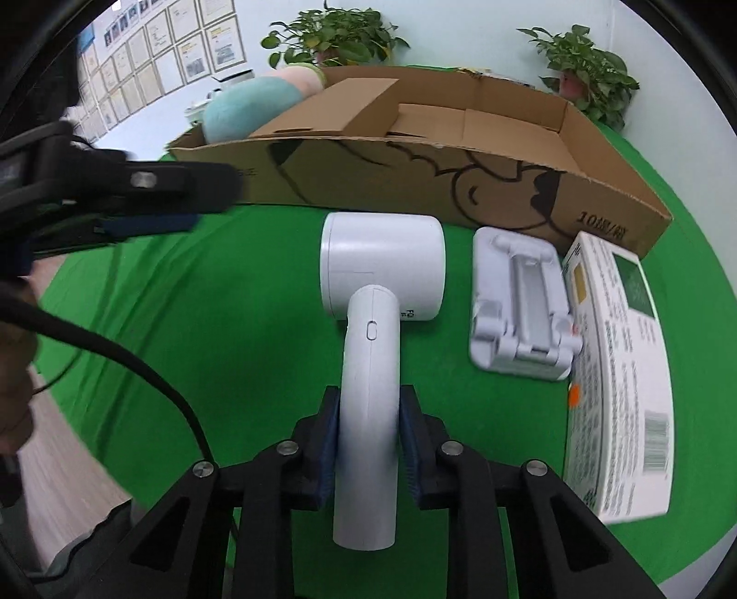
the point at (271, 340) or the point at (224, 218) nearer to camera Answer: The point at (271, 340).
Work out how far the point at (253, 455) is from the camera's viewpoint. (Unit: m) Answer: 0.131 meters.
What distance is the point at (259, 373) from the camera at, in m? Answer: 0.155 meters.
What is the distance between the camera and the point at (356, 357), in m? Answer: 0.119 meters.
